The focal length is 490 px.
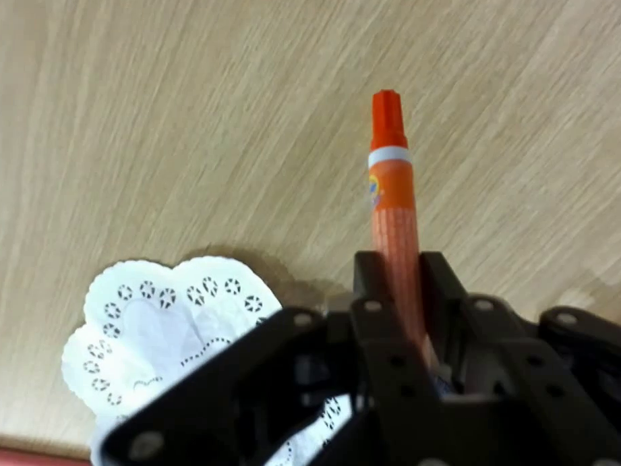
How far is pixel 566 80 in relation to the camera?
9.02 inches

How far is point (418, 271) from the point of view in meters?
0.16

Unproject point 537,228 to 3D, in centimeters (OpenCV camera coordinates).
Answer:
(11.8, -0.2, 25.9)

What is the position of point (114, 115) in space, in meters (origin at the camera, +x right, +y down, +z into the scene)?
(-0.113, -0.068, 0.284)

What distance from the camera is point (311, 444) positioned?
0.32 meters

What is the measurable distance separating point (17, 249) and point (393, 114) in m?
0.29

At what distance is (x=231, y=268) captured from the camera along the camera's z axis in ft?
1.00

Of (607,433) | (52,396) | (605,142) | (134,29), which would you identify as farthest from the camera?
(52,396)

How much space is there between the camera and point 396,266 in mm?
157

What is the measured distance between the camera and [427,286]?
15.4 centimetres

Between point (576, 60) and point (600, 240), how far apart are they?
92mm

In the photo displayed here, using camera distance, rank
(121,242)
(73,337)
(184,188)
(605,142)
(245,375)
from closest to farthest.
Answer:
1. (245,375)
2. (605,142)
3. (184,188)
4. (121,242)
5. (73,337)

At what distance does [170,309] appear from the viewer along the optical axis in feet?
1.07

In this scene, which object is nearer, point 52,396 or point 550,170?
point 550,170

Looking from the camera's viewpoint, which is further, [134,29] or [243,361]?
[134,29]

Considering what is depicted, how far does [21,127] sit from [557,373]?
318 millimetres

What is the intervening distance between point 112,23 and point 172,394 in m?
0.23

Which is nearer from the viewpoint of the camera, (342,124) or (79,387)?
(342,124)

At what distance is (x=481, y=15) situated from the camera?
0.739 ft

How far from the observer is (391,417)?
81 mm

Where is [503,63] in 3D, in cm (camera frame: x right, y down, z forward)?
(9.0, -7.9, 23.2)

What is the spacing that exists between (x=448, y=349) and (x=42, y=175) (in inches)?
11.05

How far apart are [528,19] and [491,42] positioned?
0.057 ft
